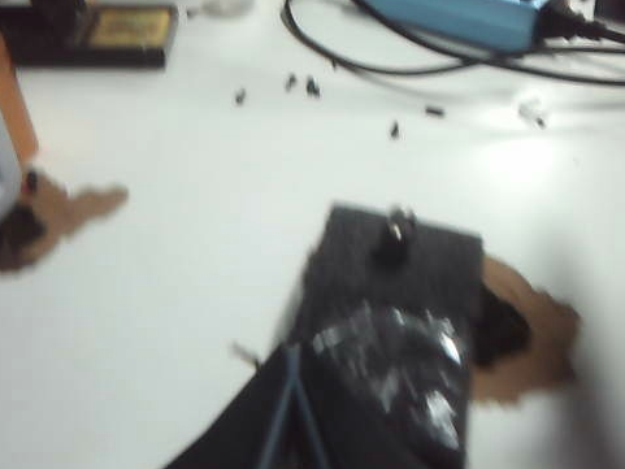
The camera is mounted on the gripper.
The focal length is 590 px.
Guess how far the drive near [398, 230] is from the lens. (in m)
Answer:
0.240 metres.
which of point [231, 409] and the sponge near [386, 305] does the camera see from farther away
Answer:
The sponge near [386, 305].
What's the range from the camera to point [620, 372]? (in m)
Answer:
0.248 metres.
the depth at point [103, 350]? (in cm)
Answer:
24.5 centimetres.
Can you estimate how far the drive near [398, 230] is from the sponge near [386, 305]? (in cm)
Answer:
3.5 centimetres.
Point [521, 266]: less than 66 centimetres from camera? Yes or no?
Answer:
Yes.
